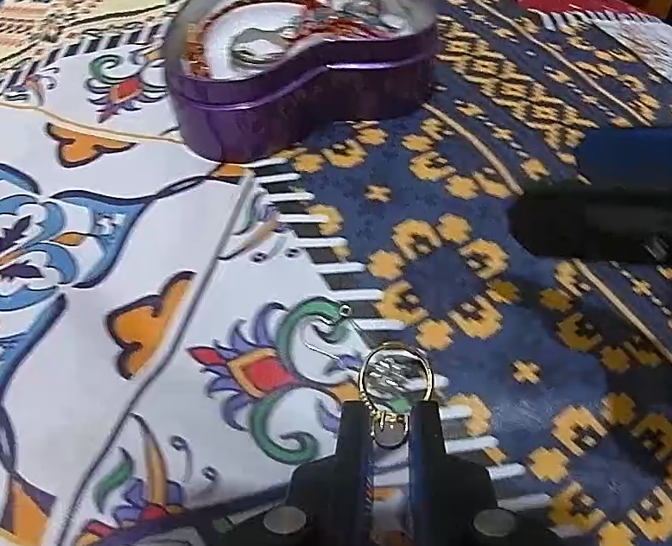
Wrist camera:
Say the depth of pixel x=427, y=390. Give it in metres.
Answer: 0.13 metres
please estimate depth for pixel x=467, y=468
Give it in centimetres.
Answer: 9 centimetres
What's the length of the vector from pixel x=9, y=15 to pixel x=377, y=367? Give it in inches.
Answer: 10 inches
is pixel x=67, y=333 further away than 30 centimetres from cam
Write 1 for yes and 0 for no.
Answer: 0
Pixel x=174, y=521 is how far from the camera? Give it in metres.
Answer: 0.09 metres
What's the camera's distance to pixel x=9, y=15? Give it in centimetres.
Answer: 22 centimetres
